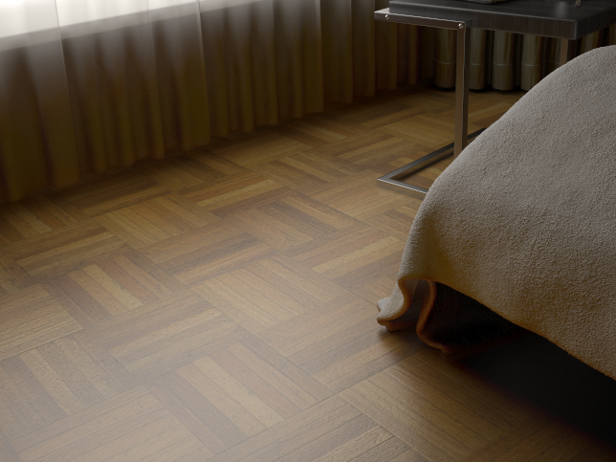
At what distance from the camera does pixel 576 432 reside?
4.70 ft

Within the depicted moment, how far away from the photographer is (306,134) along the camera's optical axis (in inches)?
112

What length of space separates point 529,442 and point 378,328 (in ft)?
1.36

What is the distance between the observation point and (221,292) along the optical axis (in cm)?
190

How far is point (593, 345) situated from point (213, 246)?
1.06 meters

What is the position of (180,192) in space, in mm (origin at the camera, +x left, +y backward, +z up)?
(370, -2428, 111)

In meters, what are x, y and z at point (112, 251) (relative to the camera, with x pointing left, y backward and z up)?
(0.49, -2.10, -0.05)

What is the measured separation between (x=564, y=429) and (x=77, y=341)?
0.95m

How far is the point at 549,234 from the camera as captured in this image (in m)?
1.34

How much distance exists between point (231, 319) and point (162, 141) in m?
0.94

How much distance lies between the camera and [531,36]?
3.02 meters

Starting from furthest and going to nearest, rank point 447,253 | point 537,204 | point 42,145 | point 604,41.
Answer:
point 604,41, point 42,145, point 447,253, point 537,204

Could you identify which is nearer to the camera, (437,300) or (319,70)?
(437,300)

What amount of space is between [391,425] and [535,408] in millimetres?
250

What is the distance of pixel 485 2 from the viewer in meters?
2.07

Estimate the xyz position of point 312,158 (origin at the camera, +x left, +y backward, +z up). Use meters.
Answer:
(-0.01, -2.64, 0.23)

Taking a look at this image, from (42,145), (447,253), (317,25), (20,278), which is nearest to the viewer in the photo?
(447,253)

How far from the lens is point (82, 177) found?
8.45 feet

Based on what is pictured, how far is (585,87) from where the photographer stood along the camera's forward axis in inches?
60.9

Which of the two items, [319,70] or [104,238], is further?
[319,70]

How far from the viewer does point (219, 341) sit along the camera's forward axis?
1.71 m

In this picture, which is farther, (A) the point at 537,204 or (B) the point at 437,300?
(B) the point at 437,300

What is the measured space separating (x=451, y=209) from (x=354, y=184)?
0.97 m
